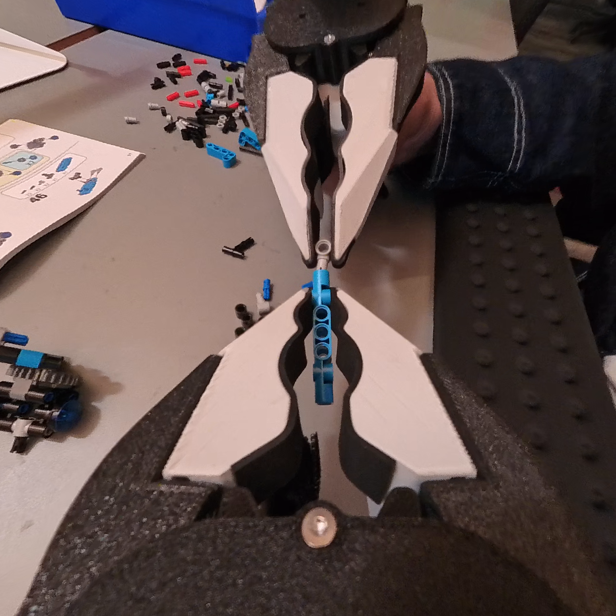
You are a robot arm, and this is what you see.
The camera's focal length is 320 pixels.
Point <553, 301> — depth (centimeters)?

About 21.2 centimeters.

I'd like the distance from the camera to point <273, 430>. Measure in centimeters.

About 7.1 centimeters.

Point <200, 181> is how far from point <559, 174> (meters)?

About 0.300 meters.

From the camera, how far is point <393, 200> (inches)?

About 12.0 inches.

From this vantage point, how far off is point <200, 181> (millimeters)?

About 293 millimeters.

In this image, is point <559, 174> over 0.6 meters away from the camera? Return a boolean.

False

